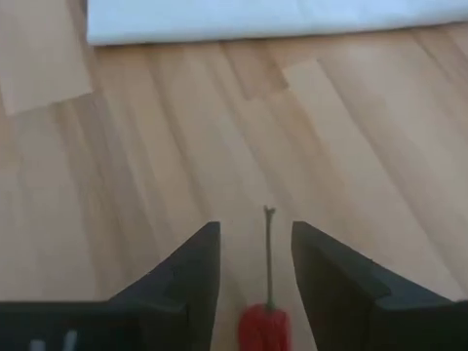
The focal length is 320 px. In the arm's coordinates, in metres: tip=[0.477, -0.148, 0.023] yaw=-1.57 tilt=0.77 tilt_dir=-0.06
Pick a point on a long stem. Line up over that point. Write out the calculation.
Long stem: at (269, 258)
Where the gripper would land: (251, 246)
Error right in the picture ≈ 0.008 m
Error up in the picture ≈ -0.005 m
Picture right, in the arm's axes = (cos(yaw), sin(yaw)) = (cos(-1.57), sin(-1.57)) = (0.001, -1.000)
Picture up, in the arm's axes = (-sin(yaw), cos(yaw)) = (1.000, 0.001)
Move = error right × picture right + error up × picture up = 0.008 × (0.001, -1.000) + (-0.005) × (1.000, 0.001) = (-0.005, -0.008) m
Goal = tip + move = (0.477, -0.148) + (-0.005, -0.008) = (0.472, -0.156) m
Distance to move = √((-0.005)² + (-0.008)²) = 0.009 m
Lined up to begin with (within 0.02 m)? 0.009 < 0.02, so yes
